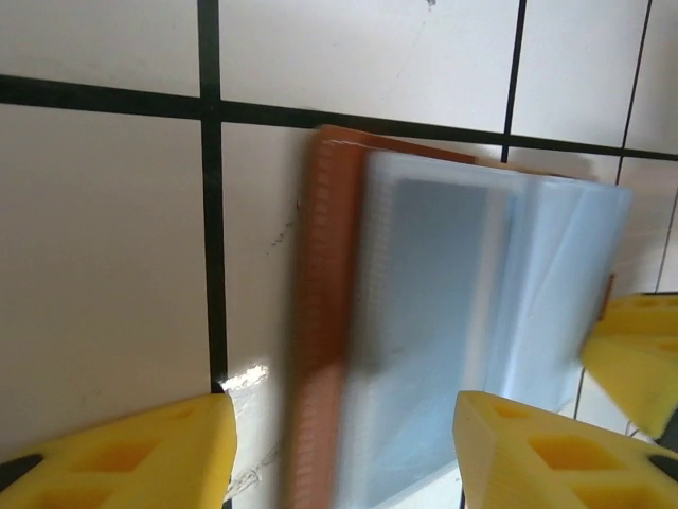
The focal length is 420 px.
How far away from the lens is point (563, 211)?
0.477ft

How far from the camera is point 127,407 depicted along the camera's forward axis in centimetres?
7.9

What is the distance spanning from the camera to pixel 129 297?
0.248 ft

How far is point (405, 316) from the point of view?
10.9 cm

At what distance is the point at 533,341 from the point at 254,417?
0.106 m

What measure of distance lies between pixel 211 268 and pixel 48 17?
47mm

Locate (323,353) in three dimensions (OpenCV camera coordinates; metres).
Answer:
(-0.003, 0.024, 0.103)

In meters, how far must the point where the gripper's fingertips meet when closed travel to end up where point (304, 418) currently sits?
0.015

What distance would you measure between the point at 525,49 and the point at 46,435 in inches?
6.32

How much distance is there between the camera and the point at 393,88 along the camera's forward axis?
0.103 m

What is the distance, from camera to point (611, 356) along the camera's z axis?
0.169 metres

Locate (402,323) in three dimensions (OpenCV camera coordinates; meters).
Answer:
(0.017, 0.017, 0.108)

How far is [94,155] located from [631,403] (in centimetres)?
19.4

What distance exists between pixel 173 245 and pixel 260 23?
4.5 centimetres

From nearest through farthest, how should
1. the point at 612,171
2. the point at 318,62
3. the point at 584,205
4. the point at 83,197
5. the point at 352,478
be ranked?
the point at 83,197, the point at 318,62, the point at 352,478, the point at 584,205, the point at 612,171

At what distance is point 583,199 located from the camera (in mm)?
153

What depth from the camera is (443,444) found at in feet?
0.422

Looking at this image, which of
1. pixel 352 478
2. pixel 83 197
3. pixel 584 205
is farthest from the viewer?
pixel 584 205

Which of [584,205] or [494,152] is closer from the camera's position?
[494,152]

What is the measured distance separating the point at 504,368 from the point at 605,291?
8.5 centimetres

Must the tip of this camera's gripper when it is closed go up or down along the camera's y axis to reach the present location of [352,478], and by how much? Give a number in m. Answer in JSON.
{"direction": "down", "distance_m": 0.027}

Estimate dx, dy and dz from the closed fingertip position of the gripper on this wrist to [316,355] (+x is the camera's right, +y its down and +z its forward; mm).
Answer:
(-6, -10, 8)

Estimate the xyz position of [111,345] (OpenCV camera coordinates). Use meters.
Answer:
(-0.041, 0.016, 0.075)

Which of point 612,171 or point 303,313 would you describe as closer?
point 303,313

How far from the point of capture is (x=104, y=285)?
2.85 inches

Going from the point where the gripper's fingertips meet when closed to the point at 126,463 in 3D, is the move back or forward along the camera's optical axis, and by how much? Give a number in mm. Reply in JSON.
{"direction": "back", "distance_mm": 22}

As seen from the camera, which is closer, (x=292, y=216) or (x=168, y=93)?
(x=168, y=93)
